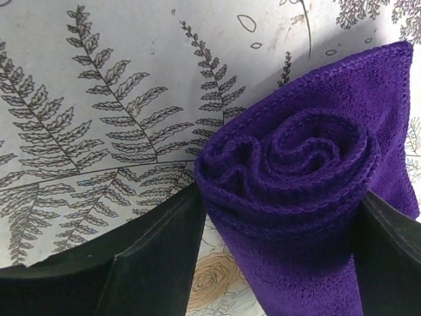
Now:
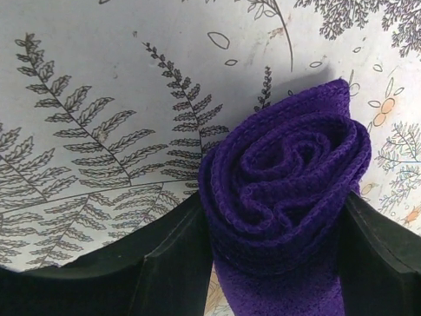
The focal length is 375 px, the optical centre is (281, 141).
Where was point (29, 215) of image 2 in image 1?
[62, 187]
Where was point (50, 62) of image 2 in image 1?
[96, 34]
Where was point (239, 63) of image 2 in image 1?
[263, 47]
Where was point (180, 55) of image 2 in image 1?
[211, 36]
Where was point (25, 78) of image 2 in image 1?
[72, 49]
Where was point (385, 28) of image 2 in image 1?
[394, 21]
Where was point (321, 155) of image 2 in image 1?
moved
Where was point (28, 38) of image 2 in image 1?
[78, 10]
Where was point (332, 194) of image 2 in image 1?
moved
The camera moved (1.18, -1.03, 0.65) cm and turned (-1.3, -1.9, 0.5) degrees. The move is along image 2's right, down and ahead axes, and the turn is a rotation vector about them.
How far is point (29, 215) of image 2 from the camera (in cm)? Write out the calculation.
Match in image 1: (62, 187)
Lens distortion: small
Without the rotation = (62, 187) rotated by (1.3, 1.9, -0.5) degrees = (79, 179)
Parallax in x = 79 - 29 = 50 px
Pixels from centre = 79 - 281 = -202 px
Depth = (focal length · move right - pixels from centre · move ahead) / parallax = (375 · 1.18 - (-202) · 0.65) / 50 = (442.5 - (-131.3)) / 50 = 573.8 / 50 = 11.5 cm
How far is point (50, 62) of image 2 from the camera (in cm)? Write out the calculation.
Match in image 1: (96, 34)
Lens distortion: small
Without the rotation = (96, 34) rotated by (1.3, 1.9, -0.5) degrees = (109, 28)
Parallax in x = 109 - 50 = 59 px
Pixels from centre = 109 - 281 = -172 px
Depth = (focal length · move right - pixels from centre · move ahead) / parallax = (375 · 1.18 - (-172) · 0.65) / 59 = (442.5 - (-111.8)) / 59 = 554.3 / 59 = 9.4 cm
